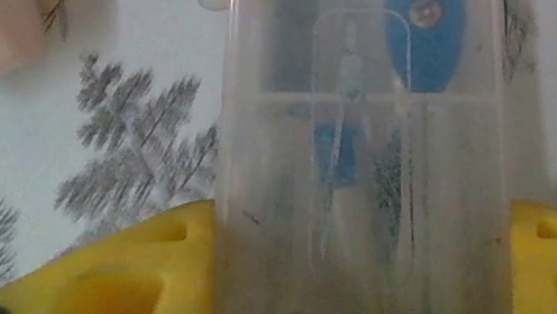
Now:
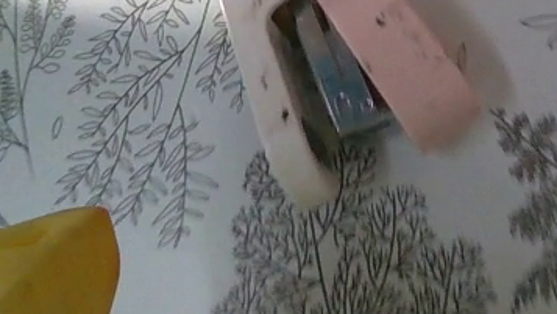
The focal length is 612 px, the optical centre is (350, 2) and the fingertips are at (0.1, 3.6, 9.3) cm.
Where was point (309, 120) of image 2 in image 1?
out of view
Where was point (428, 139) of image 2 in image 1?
out of view
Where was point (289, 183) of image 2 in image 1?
out of view
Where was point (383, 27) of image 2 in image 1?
out of view
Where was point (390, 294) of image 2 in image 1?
out of view
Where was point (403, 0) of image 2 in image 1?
out of view
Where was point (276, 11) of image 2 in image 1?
out of view
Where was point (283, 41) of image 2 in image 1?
out of view
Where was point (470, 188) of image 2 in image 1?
[27, 143]
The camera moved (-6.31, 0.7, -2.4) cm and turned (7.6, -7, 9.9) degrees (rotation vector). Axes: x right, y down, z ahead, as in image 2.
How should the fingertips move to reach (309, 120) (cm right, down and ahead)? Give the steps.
Match in image 1: out of view, so can't triangulate
Depth by eye ~ 12.5 cm
Right of the camera = (x - centre x) * depth / focal length = (309 - 350) * 12.5 / 612 = -0.8 cm
Down from the camera = (y - centre y) * depth / focal length = (120 - 2) * 12.5 / 612 = 2.4 cm
Offset = (right, down, depth) - fingertips = (-0.8, 2.4, 12.5) - (0.1, 3.6, 9.3) = (-0.9, -1.2, 3.2) cm
Would closing now pinch that exact spot? no
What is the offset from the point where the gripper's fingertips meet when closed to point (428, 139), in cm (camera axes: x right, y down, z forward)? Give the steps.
Match in image 1: out of view, so can't triangulate
Depth by eye ~ 12.1 cm
Right of the camera = (x - centre x) * depth / focal length = (428 - 350) * 12.1 / 612 = 1.5 cm
Down from the camera = (y - centre y) * depth / focal length = (139 - 2) * 12.1 / 612 = 2.7 cm
Offset = (right, down, depth) - fingertips = (1.5, 2.7, 12.1) - (0.1, 3.6, 9.3) = (1.4, -0.9, 2.8) cm
Would closing now pinch that exact spot? no
